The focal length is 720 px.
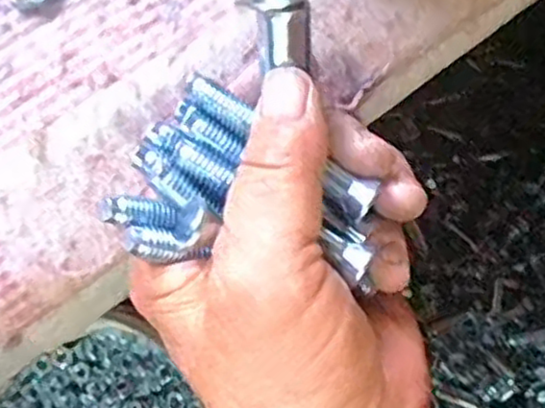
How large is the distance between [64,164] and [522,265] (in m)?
0.459

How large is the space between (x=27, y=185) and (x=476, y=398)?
481 millimetres

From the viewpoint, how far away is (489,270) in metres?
0.578

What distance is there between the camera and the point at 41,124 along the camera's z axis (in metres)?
0.217

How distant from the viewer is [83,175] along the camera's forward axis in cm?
21.6

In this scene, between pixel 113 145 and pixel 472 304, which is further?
pixel 472 304

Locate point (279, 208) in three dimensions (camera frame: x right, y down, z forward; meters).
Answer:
(0.002, 0.001, 0.166)

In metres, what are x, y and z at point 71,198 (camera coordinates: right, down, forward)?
(-0.058, -0.002, 0.215)

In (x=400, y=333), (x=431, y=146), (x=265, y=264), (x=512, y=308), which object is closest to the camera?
(x=265, y=264)

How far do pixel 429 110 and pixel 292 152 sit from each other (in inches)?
19.86

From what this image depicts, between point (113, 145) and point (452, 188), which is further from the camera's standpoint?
point (452, 188)

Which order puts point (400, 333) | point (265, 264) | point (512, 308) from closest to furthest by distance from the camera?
point (265, 264) < point (400, 333) < point (512, 308)

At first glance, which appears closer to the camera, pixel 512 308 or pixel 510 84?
pixel 512 308

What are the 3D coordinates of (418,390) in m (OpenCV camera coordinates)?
(0.040, 0.051, 0.195)

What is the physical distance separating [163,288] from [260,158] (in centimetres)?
4.3

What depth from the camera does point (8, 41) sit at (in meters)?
0.233

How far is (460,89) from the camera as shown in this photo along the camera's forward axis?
0.668 m

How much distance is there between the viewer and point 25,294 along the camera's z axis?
0.212 meters

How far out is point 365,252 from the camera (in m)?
0.185

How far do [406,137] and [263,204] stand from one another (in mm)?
482

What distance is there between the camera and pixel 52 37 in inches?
9.11

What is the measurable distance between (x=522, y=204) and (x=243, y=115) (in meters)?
0.467

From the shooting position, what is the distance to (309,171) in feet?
0.564
